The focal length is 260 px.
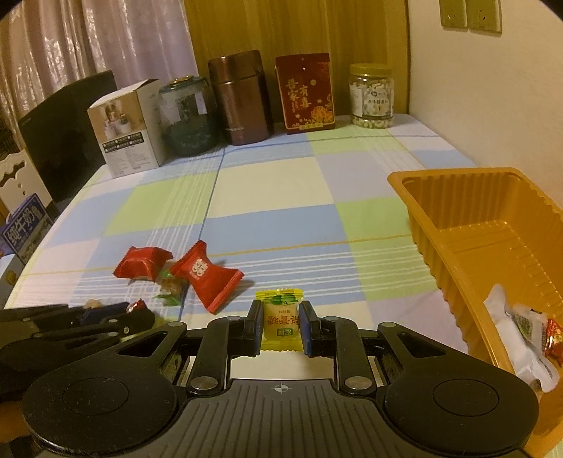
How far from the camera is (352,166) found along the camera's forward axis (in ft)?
1.284

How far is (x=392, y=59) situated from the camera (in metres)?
0.473

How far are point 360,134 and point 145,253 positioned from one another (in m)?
0.445

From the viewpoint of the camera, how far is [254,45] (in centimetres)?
45.1

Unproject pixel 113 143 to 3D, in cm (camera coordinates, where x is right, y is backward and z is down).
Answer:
(-35.4, -45.2, -21.3)

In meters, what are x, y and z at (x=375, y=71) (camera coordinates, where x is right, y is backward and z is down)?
(0.192, -0.420, -0.344)

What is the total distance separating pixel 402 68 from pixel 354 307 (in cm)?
59.9

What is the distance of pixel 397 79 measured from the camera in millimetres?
508

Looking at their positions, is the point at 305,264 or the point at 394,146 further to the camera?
the point at 394,146

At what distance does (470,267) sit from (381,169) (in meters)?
0.212

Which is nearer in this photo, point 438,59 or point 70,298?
point 70,298

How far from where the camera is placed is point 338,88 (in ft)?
1.726

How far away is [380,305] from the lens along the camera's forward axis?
21.1 cm

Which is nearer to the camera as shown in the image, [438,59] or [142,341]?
[142,341]

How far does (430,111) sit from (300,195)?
41.0 cm

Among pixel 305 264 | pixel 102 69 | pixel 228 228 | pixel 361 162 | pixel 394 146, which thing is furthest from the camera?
pixel 102 69

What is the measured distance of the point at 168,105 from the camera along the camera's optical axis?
443mm

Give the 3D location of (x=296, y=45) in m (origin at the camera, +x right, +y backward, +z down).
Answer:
(0.037, -0.456, -0.433)

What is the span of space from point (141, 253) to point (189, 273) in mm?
75

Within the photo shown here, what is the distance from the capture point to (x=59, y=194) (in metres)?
0.715

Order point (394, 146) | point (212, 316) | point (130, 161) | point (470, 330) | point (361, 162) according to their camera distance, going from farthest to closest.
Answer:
1. point (130, 161)
2. point (394, 146)
3. point (361, 162)
4. point (212, 316)
5. point (470, 330)

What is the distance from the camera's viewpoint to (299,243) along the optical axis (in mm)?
282

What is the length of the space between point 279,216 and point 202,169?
22.5 cm
